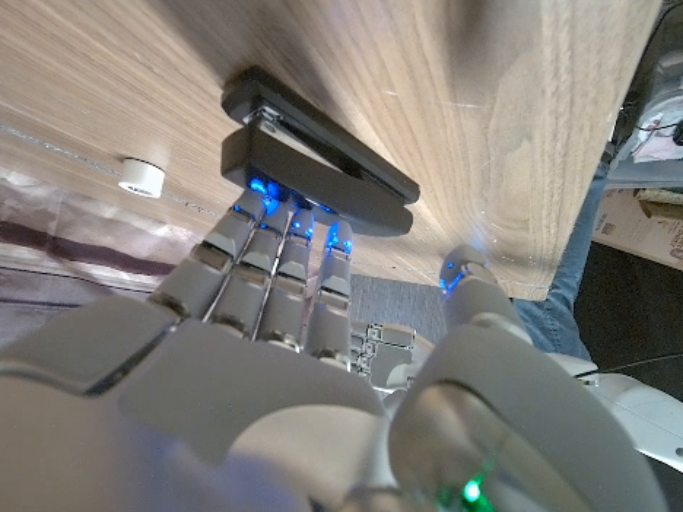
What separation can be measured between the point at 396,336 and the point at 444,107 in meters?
0.396

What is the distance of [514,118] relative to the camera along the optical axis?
0.545ft

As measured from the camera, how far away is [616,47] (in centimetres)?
12.3

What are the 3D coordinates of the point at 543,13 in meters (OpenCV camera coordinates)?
(0.063, -0.071, 0.113)

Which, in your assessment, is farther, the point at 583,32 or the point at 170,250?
the point at 170,250

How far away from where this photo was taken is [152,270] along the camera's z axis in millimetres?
701

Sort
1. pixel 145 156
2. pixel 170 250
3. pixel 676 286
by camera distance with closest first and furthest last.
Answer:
pixel 145 156 < pixel 170 250 < pixel 676 286

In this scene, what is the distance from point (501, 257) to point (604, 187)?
1.444 metres

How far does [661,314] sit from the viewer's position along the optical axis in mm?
1896

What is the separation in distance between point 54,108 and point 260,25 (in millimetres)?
214

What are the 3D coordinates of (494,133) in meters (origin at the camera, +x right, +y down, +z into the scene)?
(0.078, -0.058, 0.181)

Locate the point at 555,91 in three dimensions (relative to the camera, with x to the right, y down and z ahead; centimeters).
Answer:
(8.6, -6.2, 14.6)

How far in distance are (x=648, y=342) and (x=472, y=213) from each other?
2.253m

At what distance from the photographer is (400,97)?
0.163 meters

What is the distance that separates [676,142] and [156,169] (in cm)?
165.9

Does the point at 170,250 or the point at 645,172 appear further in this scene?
the point at 645,172

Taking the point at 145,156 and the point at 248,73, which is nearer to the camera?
the point at 248,73

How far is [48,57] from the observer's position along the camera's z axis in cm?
17.2

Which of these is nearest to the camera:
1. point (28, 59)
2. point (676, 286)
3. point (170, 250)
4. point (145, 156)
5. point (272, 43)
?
point (272, 43)

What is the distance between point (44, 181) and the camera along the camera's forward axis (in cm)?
51.8

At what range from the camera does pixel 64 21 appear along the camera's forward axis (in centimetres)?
14.3

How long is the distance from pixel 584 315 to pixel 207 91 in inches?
95.59

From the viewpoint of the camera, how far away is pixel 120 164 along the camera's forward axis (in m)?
0.340
